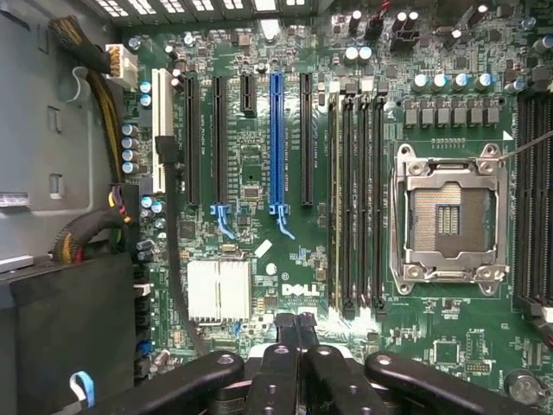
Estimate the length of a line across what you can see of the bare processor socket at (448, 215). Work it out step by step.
Real size ≈ 8.3 cm
Endpoints: (448, 159), (449, 283)
Size in the image = √((449 − 448)² + (283 − 159)²) = 124 px
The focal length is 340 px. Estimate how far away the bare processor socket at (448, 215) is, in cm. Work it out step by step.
Distance = focal length × real size / size in the image = 340 × 8.3 / 124 = 22.8 cm
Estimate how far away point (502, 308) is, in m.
0.23
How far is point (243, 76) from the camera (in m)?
0.23
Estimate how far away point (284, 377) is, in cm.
9.1
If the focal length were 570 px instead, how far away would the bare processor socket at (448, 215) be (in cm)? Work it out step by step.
Distance = focal length × real size / size in the image = 570 × 8.3 / 124 = 38.2 cm
